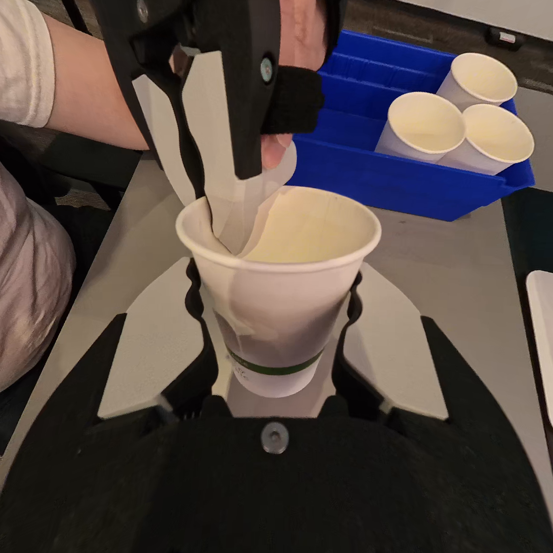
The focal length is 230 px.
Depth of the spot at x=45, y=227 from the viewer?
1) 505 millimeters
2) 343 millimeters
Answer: 2) 343 millimeters
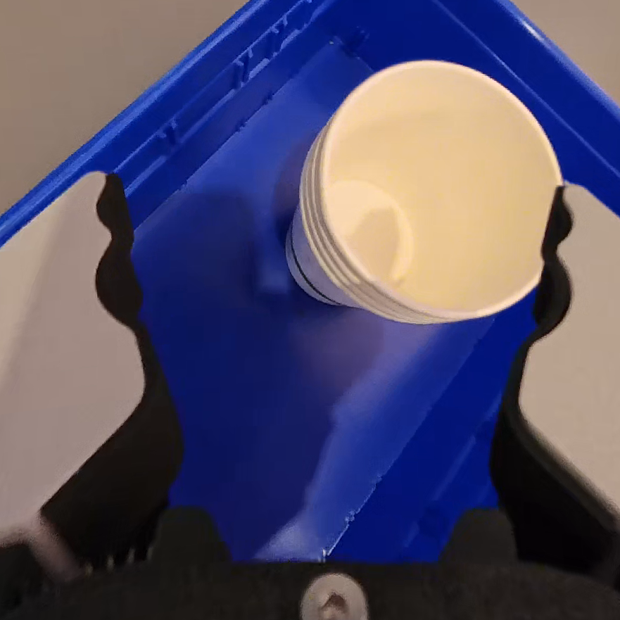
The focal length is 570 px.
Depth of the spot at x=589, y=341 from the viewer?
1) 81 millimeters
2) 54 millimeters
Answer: 1) 81 millimeters
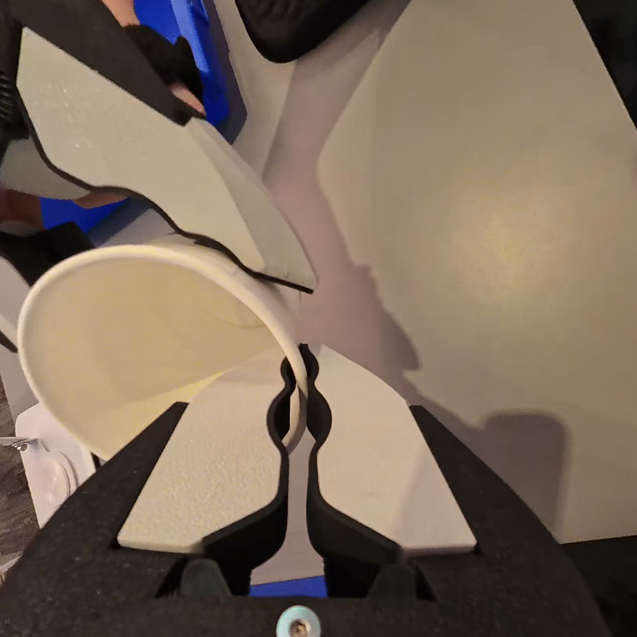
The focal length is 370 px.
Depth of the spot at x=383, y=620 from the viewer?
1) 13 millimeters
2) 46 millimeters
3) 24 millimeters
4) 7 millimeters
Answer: 2) 46 millimeters
